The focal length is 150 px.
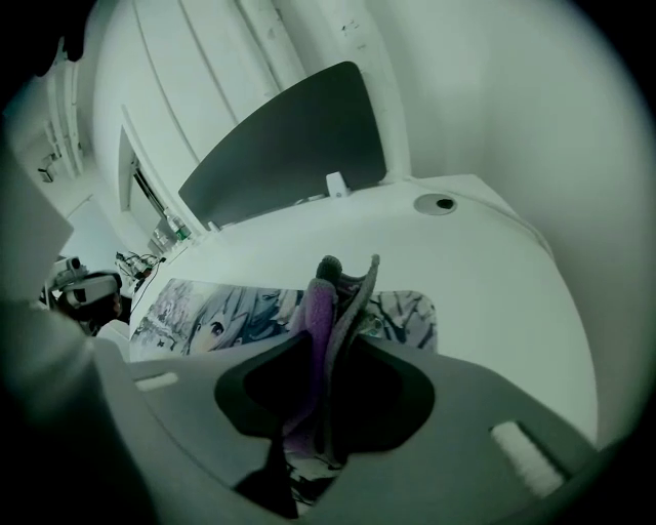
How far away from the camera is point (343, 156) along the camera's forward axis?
28.1 centimetres

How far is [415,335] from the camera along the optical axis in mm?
102

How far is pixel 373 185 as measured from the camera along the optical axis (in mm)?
335

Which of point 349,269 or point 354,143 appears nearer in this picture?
point 349,269

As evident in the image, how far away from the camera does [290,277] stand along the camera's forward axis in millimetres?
205

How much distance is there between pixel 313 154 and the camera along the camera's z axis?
29.3 centimetres

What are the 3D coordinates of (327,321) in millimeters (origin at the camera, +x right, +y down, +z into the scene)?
(-1, 38, 87)

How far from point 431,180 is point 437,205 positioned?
0.107 metres

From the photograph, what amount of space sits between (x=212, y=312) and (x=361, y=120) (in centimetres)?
41.7

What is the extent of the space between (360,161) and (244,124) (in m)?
0.280

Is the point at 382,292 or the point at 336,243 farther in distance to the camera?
the point at 336,243

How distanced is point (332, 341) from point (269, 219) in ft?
1.355

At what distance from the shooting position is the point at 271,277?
8.68 inches

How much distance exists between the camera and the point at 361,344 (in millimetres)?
76

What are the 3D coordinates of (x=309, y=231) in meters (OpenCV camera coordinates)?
(-0.036, -0.047, 0.281)

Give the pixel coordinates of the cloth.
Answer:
(316, 307)

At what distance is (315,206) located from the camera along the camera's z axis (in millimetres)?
360

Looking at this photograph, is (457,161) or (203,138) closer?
(457,161)
